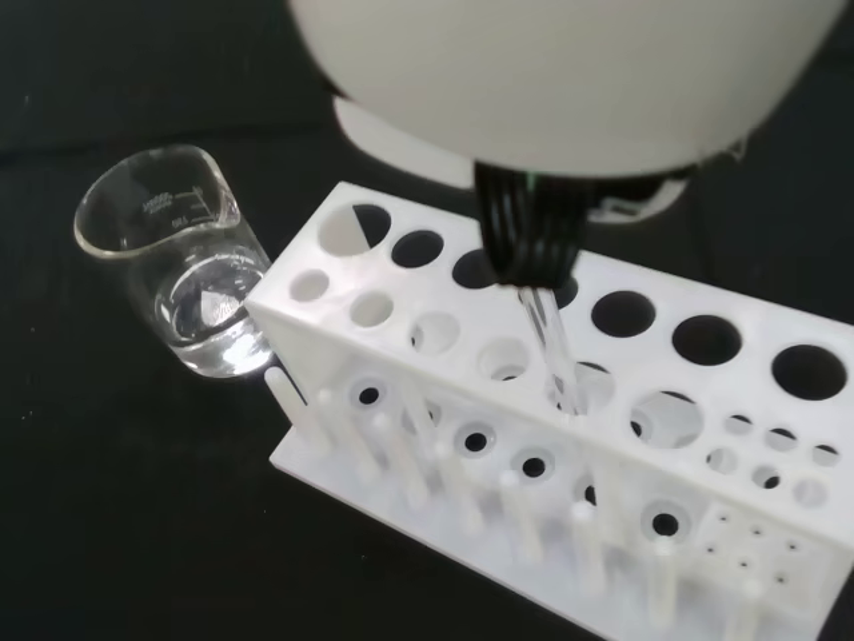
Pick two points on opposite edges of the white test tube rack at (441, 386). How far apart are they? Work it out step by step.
Physical span: about 13.6 cm
Edge pixels: (506, 585), (600, 255)
Span in pixels = sqrt((600 - 506)^2 + (585 - 255)^2) = 343 px
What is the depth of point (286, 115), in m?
0.539
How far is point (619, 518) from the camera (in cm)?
30.3
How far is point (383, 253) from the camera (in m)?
0.322
